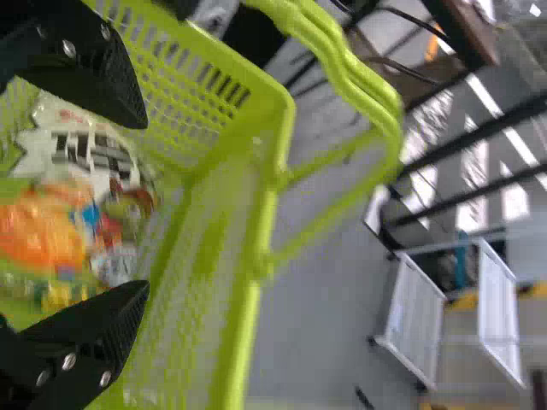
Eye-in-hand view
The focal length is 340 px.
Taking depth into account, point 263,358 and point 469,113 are 3.67 m apart.
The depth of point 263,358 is 1.24 m.
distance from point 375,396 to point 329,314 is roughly 0.41 m
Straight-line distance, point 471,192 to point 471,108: 2.65 m.
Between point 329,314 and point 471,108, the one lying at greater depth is point 471,108.
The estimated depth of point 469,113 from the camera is 3.73 m.
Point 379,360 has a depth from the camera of 1.56 m.
